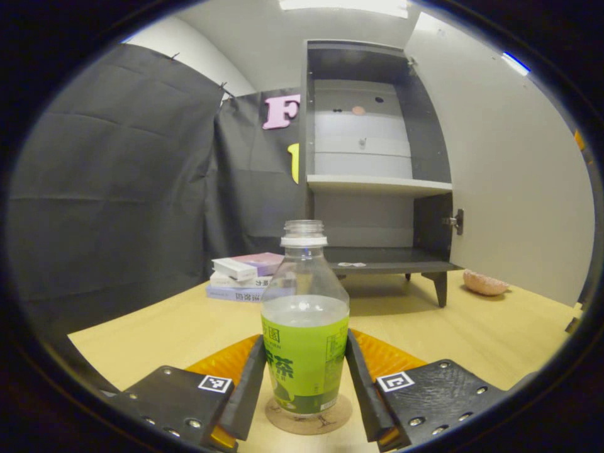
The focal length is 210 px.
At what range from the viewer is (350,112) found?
698 millimetres

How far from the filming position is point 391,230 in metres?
0.682

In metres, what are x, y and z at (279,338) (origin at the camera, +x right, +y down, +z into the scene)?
(-0.014, 0.077, 0.104)

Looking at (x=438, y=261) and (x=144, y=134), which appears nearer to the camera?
(x=438, y=261)

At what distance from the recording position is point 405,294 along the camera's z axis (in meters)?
0.534

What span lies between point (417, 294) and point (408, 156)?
58.3cm

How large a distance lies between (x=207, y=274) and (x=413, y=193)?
44.53 inches

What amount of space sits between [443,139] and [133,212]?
119.6 centimetres

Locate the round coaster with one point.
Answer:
(308,422)

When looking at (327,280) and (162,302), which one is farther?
(162,302)

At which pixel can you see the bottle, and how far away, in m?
[304,326], 0.101 m

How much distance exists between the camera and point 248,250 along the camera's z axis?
1.079m

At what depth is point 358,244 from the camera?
693 mm

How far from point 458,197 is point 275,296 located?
465mm

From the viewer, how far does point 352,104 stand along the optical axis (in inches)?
27.37

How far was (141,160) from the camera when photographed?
0.700 meters

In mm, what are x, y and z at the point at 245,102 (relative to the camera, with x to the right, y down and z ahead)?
(-439, -1089, 1236)

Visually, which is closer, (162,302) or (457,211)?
(457,211)

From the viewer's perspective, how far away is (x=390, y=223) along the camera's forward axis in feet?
2.233

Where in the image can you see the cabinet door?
(511,182)
